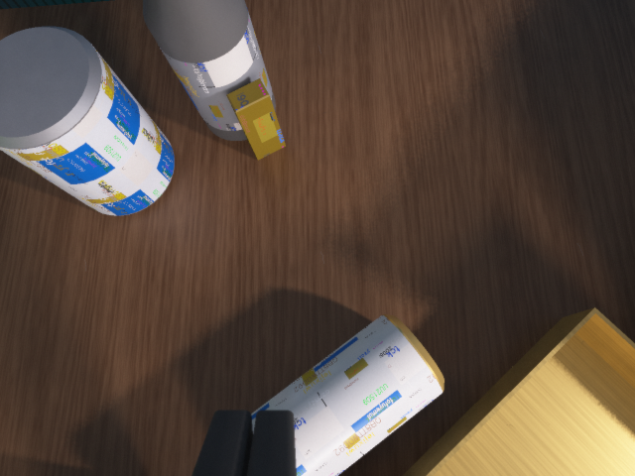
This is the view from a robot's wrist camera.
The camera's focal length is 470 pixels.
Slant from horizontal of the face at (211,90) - 90°
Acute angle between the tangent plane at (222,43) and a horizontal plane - 90°
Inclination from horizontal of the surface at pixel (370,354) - 28°
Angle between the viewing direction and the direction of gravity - 17°
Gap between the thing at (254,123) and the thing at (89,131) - 5.5 cm
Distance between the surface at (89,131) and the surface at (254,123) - 9.6 cm
